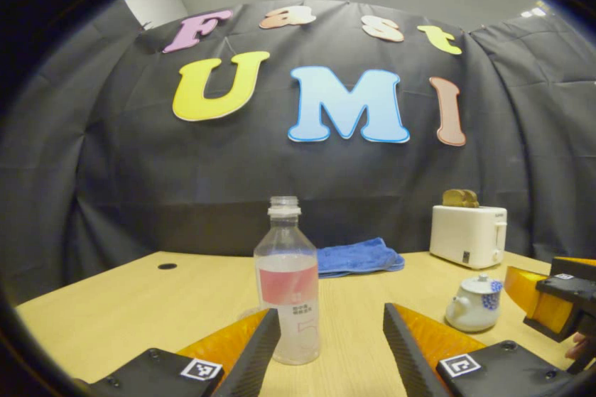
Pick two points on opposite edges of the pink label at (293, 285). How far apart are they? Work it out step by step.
Real size ≈ 5.2 cm
Endpoints: (261, 288), (317, 283)
Apparent size = sqrt((317 - 261)^2 + (288 - 283)^2) = 56 px
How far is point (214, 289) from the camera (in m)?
0.405
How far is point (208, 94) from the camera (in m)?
0.610
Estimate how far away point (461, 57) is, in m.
0.644
